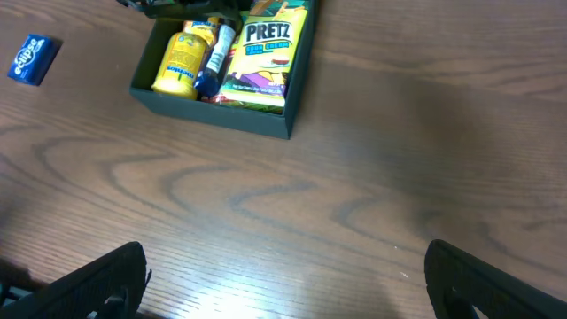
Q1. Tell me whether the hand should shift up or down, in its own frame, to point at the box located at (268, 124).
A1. down

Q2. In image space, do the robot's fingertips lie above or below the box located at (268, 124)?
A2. below

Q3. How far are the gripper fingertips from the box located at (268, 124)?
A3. 26.8 centimetres

